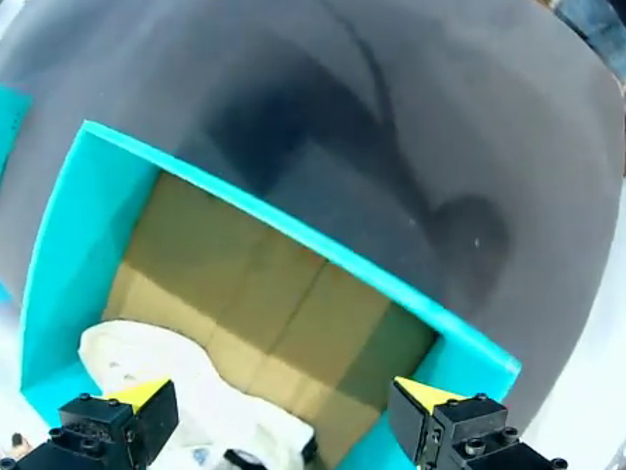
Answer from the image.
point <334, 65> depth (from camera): 31.0 centimetres.
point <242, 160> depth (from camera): 30.7 centimetres.
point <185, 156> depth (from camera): 31.0 centimetres.
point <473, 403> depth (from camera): 6.9 centimetres.
